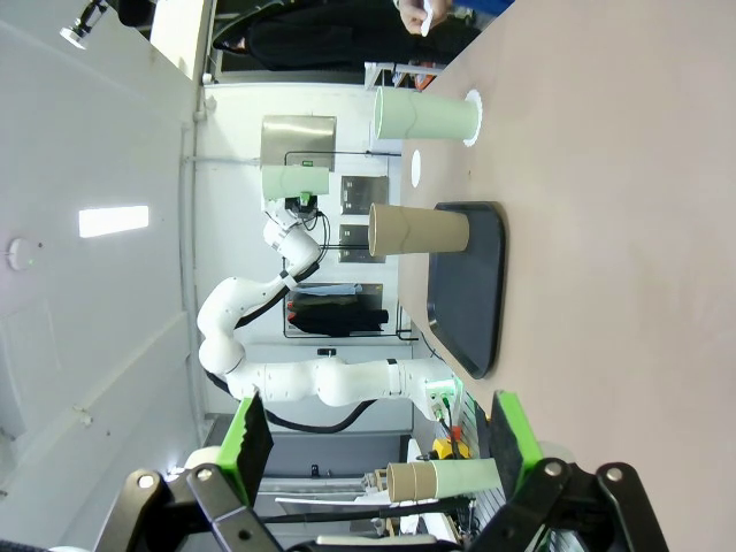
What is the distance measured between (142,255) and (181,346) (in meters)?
1.224

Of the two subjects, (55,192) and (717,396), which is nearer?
(717,396)

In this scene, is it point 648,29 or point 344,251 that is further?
point 344,251

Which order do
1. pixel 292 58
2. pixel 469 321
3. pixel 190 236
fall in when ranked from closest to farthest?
pixel 469 321, pixel 292 58, pixel 190 236

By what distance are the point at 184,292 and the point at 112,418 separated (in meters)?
1.901

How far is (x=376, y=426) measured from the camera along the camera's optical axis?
4.659 metres

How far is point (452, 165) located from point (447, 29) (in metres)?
1.946

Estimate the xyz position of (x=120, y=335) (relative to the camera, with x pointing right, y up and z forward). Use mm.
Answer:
(-1864, -352, 2667)

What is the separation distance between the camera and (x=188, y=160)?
3934mm

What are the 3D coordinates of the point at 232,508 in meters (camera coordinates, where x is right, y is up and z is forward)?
(-0.032, -0.051, 0.083)

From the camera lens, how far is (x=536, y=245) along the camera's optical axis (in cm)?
45.9

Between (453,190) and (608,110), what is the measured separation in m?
0.447

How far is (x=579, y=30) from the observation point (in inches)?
12.98

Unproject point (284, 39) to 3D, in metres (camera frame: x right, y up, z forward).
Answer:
(-0.498, 1.385, 2.015)

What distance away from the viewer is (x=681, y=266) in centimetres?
24.0

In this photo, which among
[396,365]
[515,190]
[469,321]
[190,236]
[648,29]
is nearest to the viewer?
[648,29]

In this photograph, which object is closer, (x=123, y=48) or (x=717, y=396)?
(x=717, y=396)

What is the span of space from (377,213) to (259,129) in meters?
4.045

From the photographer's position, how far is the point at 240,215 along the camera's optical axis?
4.245m

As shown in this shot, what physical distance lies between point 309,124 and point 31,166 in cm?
305.0

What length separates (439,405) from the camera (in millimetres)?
1108

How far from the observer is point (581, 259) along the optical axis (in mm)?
370

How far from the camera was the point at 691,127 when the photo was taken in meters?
0.215
